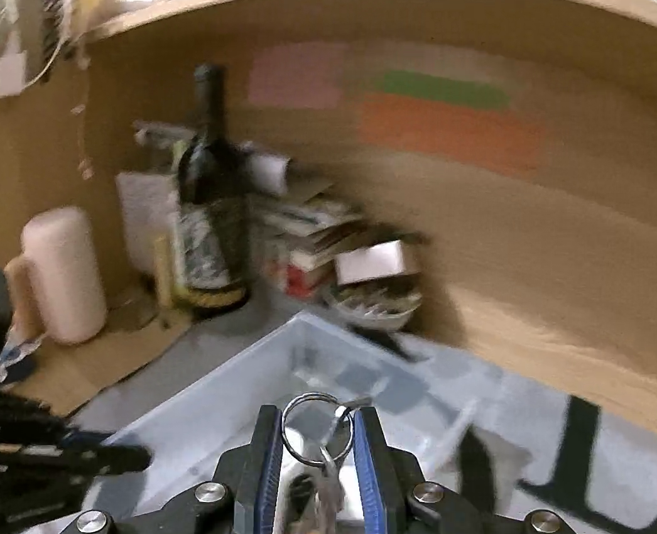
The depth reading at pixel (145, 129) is 16.9 inches.
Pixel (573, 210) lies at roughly 13.4 inches from the camera.
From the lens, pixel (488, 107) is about 14.0 inches away.
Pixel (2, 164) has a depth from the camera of 12.0 inches.
